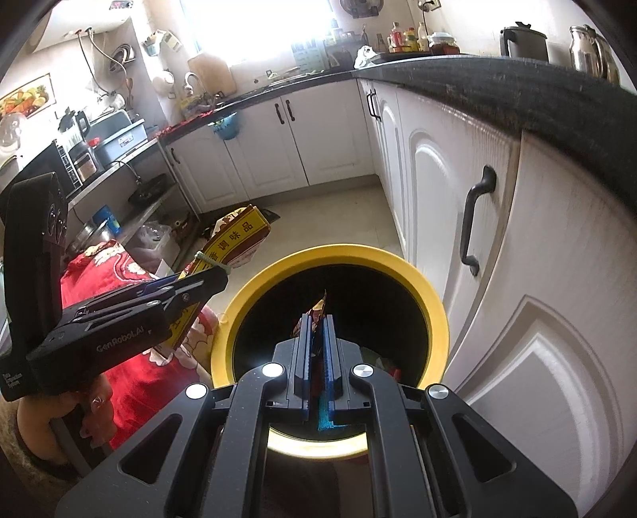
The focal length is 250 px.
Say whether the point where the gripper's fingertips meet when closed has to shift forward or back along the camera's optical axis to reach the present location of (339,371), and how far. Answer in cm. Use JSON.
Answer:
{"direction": "back", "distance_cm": 5.1}

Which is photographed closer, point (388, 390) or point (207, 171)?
point (388, 390)

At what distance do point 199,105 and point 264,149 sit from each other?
77.6cm

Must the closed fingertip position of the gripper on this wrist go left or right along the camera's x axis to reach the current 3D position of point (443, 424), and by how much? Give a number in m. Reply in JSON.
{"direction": "right", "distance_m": 0.034}

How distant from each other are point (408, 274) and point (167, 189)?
1582 mm

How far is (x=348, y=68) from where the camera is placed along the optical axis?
123.3 centimetres

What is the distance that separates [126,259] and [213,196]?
122.8 centimetres

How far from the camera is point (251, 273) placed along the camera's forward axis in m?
1.180

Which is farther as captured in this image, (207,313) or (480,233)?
(207,313)

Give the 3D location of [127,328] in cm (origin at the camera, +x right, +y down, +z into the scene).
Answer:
(-8.2, 2.9, 8.0)

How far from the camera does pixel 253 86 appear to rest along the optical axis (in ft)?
4.749

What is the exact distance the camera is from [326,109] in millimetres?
1117

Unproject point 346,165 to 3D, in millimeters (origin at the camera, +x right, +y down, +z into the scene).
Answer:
(179, -564, 1353)

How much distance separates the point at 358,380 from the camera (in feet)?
0.240

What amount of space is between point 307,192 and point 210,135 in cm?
71.9

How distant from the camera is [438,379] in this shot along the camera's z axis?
17.8 cm

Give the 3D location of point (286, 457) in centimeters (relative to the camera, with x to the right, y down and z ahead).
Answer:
(-2.6, 17.2, 16.3)

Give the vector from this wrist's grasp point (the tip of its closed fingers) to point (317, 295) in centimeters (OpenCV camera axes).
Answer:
(0.1, 1.6, 24.7)

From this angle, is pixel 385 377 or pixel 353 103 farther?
pixel 353 103

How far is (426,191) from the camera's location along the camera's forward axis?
1.292 feet

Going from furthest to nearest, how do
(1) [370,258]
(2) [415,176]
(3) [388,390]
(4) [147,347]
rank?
1. (2) [415,176]
2. (1) [370,258]
3. (4) [147,347]
4. (3) [388,390]

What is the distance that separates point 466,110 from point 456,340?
30.3 centimetres

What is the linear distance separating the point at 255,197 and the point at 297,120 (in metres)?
0.585

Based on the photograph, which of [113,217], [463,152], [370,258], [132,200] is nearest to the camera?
[463,152]

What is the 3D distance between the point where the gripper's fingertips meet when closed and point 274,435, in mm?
140

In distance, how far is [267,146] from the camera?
128.4 centimetres

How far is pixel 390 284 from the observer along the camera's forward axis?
30.7 cm
